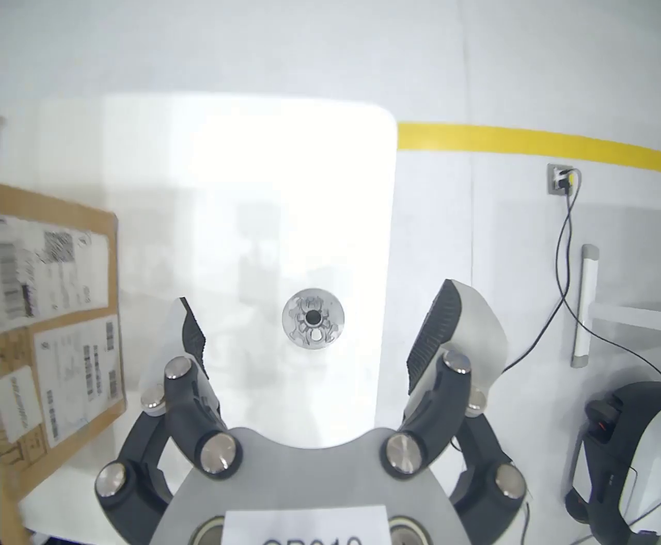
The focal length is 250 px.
The spot at pixel (213,340) sits 11.1 inches from the camera.
The camera is separated from the spot at pixel (355,289) by 11.5 inches.
The spot at pixel (59,387) appears at a camera distance of 8.0 inches.
The actual distance between the spot at pixel (316,38) and the spot at pixel (59,387) is close to 46.7 inches.
Weighing the spot at pixel (173,215) against the spot at pixel (588,352) for camera distance, the nearer is the spot at pixel (173,215).
From where the picture was taken, the spot at pixel (547,122) is about 37.7 inches away.
